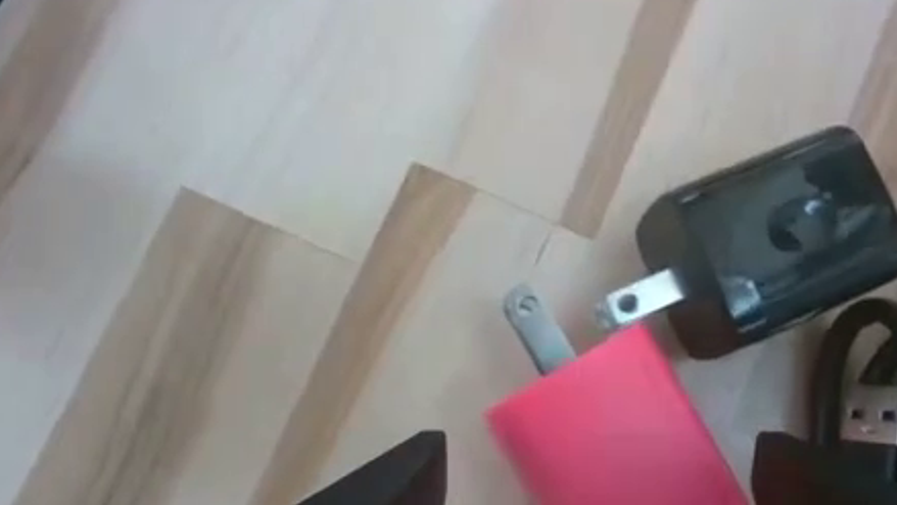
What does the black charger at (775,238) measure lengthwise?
Around 5.6 centimeters
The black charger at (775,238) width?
Around 3.0 centimeters
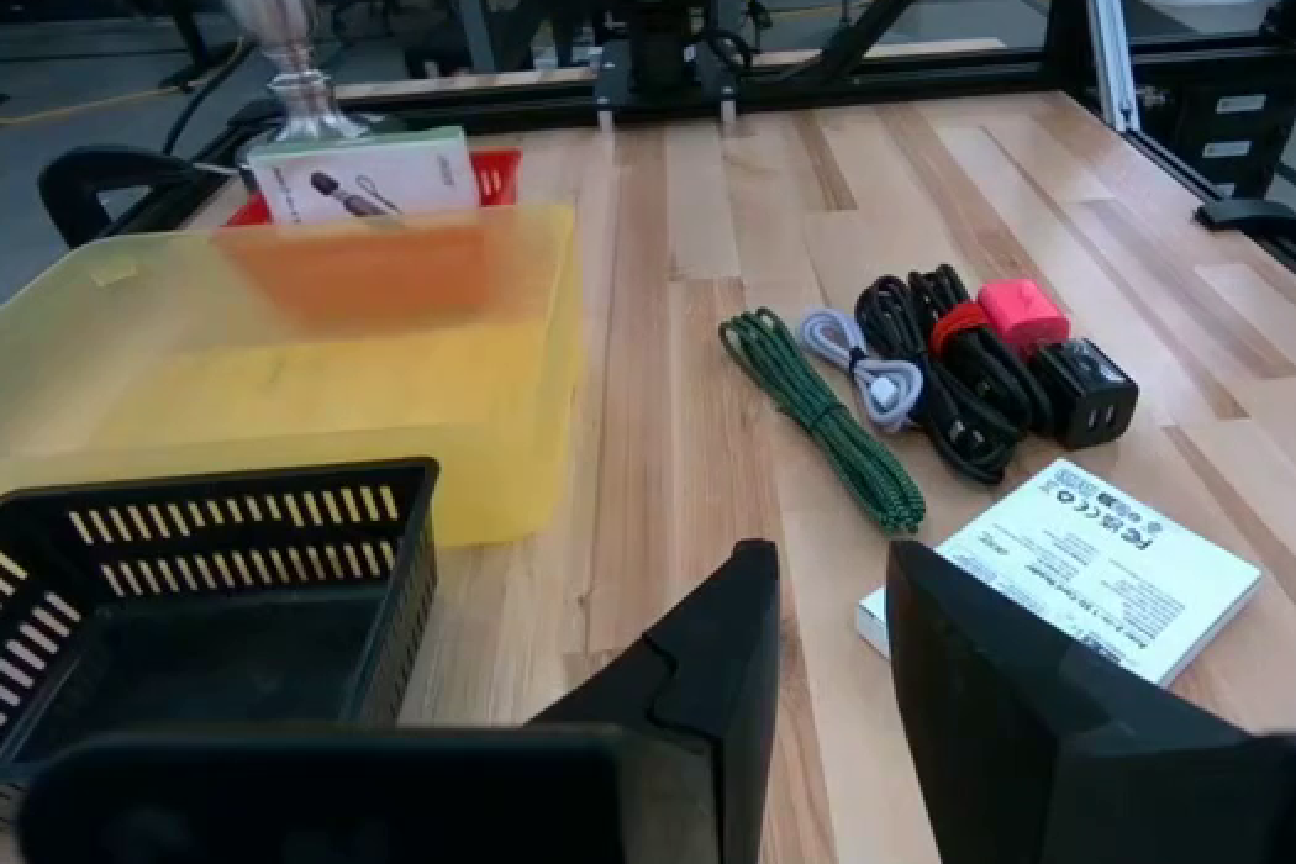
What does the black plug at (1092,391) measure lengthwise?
Around 4.6 centimeters
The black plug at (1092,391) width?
Around 3.1 centimeters
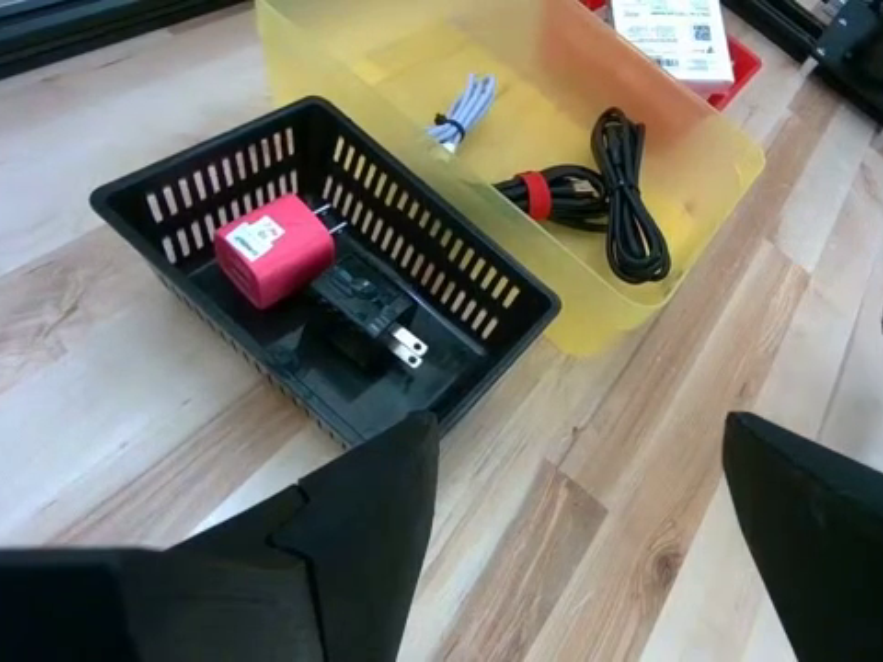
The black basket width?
Around 15.3 centimeters
